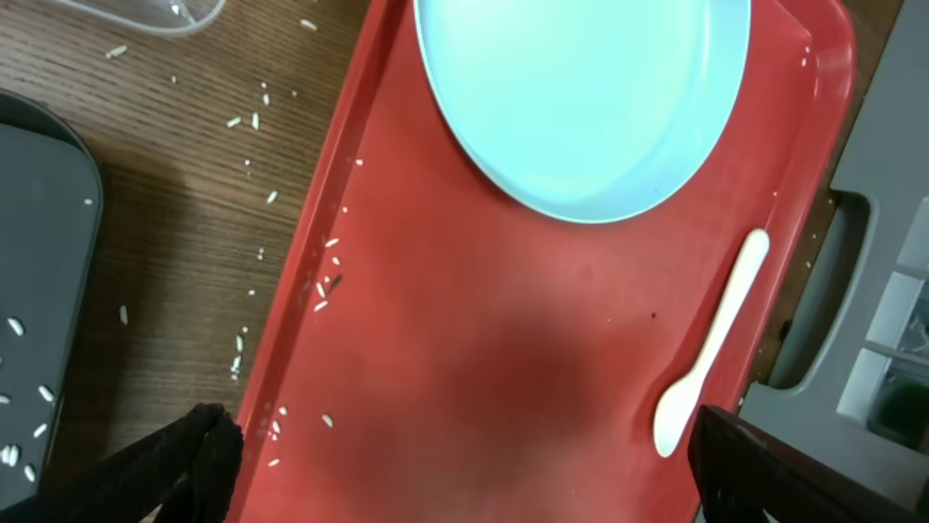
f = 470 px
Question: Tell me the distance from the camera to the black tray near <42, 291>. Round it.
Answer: 16 cm.

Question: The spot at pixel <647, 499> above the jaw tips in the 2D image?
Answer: No.

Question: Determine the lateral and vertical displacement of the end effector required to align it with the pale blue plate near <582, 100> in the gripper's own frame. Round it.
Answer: Right: 6 cm and up: 4 cm.

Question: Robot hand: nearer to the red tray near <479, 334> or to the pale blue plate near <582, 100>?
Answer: The red tray.

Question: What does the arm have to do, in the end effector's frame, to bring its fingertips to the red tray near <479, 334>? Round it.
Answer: Right: 1 cm, down: 6 cm and forward: 12 cm.

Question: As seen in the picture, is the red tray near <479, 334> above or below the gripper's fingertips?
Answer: Above.

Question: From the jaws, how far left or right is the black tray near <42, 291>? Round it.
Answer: Left: 14 cm.

